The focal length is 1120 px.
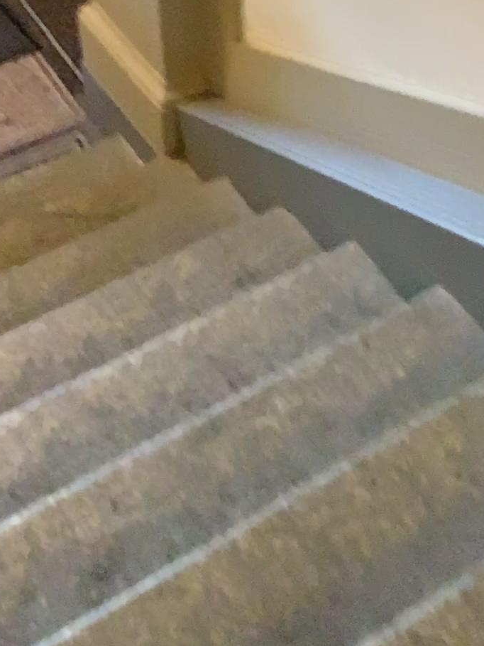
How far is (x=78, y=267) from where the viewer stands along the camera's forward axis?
10.5ft

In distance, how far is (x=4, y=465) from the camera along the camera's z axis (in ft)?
7.94

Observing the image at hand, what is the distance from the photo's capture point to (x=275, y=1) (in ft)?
9.78

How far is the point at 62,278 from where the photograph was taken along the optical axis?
3.16 meters

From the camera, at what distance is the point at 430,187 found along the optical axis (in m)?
2.53

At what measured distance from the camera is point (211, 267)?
2.97m

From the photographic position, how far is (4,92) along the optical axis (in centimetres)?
431

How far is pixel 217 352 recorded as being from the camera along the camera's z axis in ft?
8.56

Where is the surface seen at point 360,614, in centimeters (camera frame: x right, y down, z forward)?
(19, 45, 180)

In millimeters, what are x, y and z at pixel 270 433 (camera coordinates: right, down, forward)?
(58, 218, 2285)

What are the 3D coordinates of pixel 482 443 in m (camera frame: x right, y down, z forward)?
(0.44, 0.22, 2.06)

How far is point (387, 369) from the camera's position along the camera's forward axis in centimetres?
241

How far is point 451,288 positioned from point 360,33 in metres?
0.68
